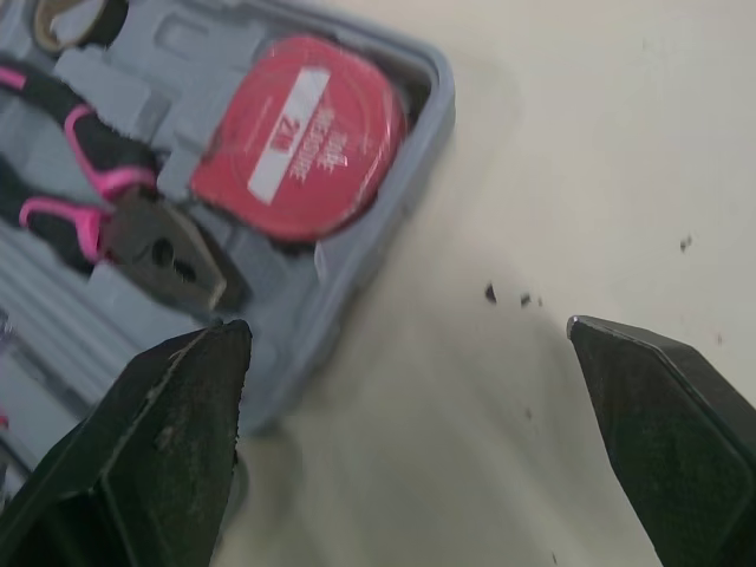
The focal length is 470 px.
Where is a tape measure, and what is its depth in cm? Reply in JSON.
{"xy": [311, 132], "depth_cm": 12.8}
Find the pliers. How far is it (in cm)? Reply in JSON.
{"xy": [156, 245], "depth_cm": 14.7}
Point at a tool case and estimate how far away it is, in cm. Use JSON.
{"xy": [167, 79], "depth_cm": 17.2}
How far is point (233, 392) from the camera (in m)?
0.09
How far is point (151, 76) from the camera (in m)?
0.17
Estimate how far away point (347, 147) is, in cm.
12.3
